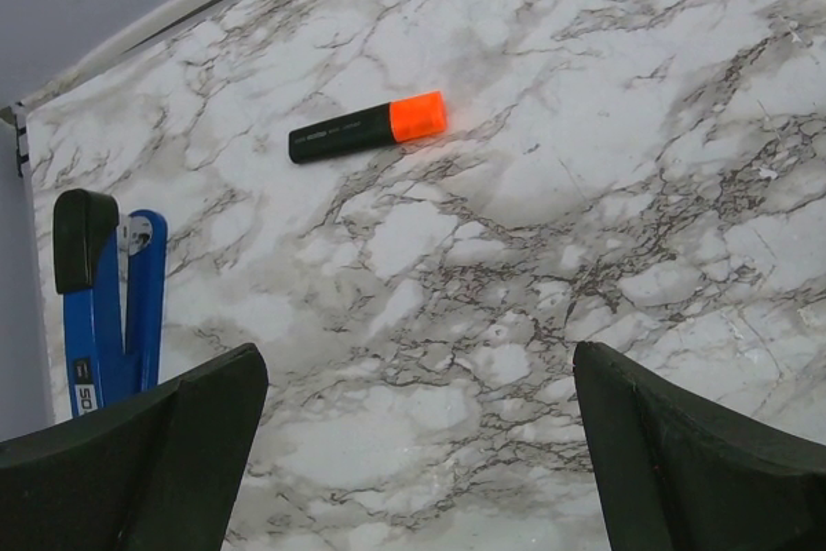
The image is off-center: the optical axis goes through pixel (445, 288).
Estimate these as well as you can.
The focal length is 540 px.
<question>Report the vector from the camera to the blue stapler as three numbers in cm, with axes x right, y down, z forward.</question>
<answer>(-20.7, -2.3, 32.2)</answer>
